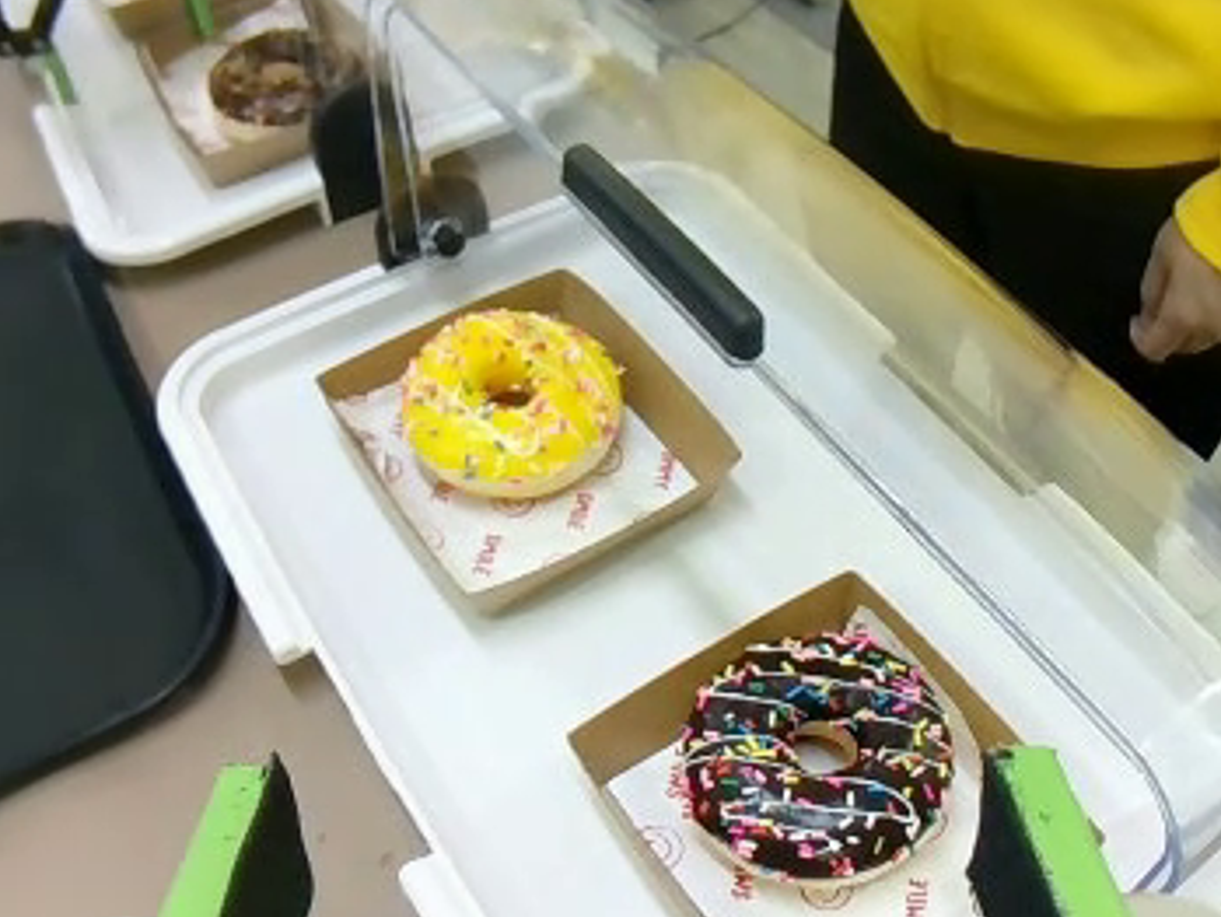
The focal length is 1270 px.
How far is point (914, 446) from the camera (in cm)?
37.2
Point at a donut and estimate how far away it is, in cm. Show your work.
Pixel: (806, 827)
Edge pixels: (683, 757), (949, 757)
Size in pixels = 949 − 683 = 266 px
True size ≈ 9.1 cm
Depth = focal length × true size / size in pixels = 1270 × 9.1 / 266 = 43.4 cm
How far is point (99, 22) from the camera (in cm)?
78.5
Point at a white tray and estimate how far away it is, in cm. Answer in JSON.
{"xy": [463, 705], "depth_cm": 46.1}
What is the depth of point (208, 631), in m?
0.47
